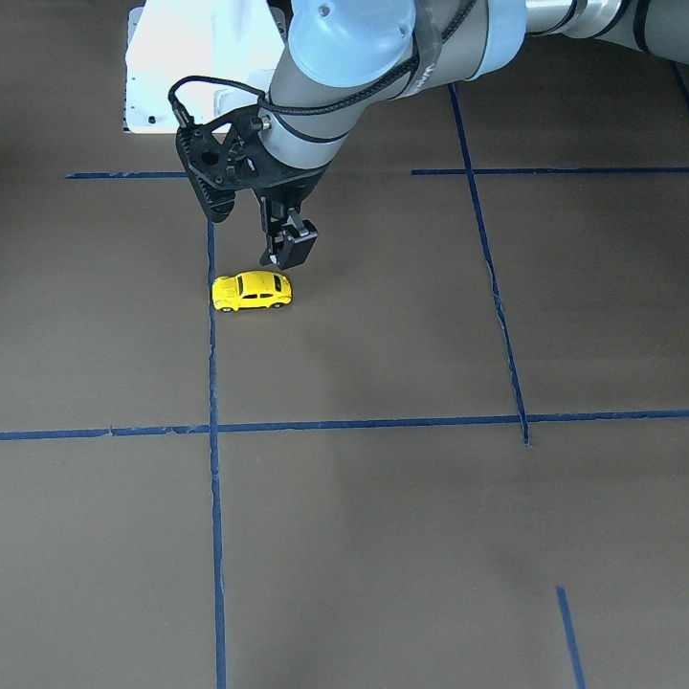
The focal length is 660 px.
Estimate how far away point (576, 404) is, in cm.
87.3
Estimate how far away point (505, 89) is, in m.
1.093
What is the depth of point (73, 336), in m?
0.880
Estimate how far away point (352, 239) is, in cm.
96.2
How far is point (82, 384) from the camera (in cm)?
85.0
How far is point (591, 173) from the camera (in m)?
1.023
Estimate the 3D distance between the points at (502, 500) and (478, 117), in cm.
61.8
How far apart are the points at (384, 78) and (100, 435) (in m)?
0.548
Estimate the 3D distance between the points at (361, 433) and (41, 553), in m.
0.411
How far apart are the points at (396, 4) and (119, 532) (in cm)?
61.5
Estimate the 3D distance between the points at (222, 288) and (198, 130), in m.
0.355
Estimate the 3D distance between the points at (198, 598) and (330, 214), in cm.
55.7
